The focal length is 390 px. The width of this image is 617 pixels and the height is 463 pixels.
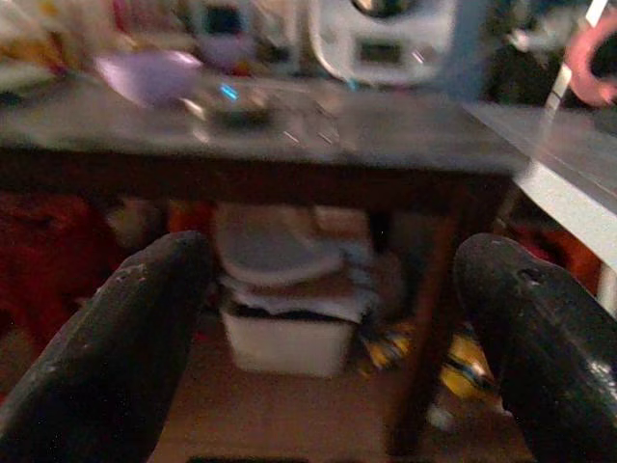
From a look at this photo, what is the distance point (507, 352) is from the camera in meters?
0.078

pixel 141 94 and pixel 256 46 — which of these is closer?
pixel 141 94

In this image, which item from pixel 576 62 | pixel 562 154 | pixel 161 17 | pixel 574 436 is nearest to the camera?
pixel 574 436

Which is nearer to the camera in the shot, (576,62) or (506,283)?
(506,283)

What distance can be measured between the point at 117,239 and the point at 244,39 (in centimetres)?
59.4

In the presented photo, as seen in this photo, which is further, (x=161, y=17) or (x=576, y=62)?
(x=161, y=17)

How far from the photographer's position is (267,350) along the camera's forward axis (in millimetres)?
1001

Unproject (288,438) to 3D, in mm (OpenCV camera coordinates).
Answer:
(-50, 465, 898)

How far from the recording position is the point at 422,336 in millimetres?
685

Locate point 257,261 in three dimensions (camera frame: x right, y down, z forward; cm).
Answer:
(-12.5, 6.7, 93.8)

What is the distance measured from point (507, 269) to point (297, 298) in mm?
854

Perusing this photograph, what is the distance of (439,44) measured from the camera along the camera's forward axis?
2.643ft

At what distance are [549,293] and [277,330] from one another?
3.006 feet

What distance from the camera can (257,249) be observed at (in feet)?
3.201

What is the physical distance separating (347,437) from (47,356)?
969 millimetres

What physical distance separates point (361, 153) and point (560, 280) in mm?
428

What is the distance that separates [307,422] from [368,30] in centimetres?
88.9

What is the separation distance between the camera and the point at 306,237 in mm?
1043

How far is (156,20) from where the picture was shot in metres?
0.887

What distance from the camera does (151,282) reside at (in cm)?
7.2

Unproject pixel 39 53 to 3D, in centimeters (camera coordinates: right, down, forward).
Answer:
(-52.8, -35.1, 76.6)

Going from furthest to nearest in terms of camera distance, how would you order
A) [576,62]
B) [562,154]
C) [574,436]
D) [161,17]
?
[161,17] > [576,62] > [562,154] > [574,436]

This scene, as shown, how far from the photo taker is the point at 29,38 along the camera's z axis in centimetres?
75.0
